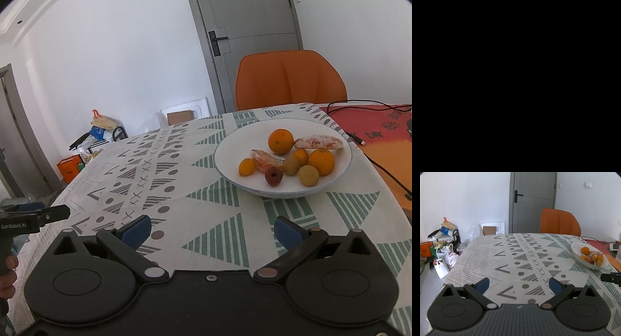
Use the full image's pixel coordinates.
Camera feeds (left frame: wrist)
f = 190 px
Planning a pinch grasp on the dark red fruit at x=273, y=175: how wide is it? Roughly is fine. Use a full sentence.

Edge to edge, the dark red fruit at x=273, y=175 spans 1 inch.

Which one is closer to the lens, the dark red fruit at x=273, y=175 or the white bowl at x=226, y=152, in this image? Use a full sentence.

Looking at the dark red fruit at x=273, y=175 and the white bowl at x=226, y=152, the camera sits closer to the dark red fruit.

how far is it the dark red fruit at x=273, y=175 to the white bowl at x=226, y=152
Roughly is fine. Use a full sentence.

The estimated distance from the white bowl at x=226, y=152 to the dark red fruit at x=273, y=175 is 4 inches.

